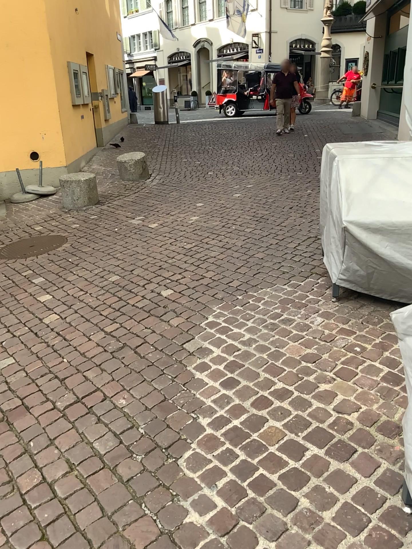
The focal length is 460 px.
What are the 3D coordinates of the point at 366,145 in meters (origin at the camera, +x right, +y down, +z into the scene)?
(1.03, -0.78, 2.91)

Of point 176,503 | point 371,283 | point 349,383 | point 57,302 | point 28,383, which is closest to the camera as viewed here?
point 176,503

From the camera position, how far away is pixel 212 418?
83.7 inches

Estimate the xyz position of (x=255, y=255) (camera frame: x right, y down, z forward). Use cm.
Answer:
(44, -12, 398)

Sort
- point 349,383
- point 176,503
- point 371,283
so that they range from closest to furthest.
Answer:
point 176,503
point 349,383
point 371,283

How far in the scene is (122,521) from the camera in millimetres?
1678

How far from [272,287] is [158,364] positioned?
3.75ft

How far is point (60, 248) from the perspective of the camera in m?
4.80

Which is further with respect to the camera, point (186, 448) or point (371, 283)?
point (371, 283)

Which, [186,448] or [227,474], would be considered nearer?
[227,474]

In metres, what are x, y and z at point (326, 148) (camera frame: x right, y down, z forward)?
(0.77, -0.76, 2.90)

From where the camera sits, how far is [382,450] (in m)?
1.83

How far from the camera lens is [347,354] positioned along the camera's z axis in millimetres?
2463

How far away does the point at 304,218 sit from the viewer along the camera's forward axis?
470cm

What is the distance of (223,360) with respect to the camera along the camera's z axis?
2561 millimetres

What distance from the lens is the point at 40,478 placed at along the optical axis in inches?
75.3

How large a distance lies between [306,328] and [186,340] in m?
0.73

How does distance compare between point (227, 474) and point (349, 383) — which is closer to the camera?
point (227, 474)

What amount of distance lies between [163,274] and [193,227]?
122cm

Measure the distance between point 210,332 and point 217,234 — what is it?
1936mm

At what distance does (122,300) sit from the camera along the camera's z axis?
136 inches

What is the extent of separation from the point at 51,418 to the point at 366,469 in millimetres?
1470

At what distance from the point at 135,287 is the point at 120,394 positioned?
1.37m
